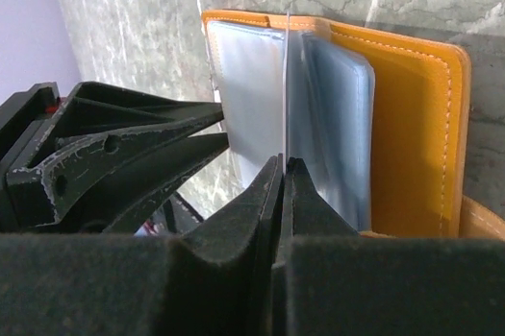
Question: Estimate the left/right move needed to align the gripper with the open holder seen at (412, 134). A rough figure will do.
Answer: Right: 4 cm

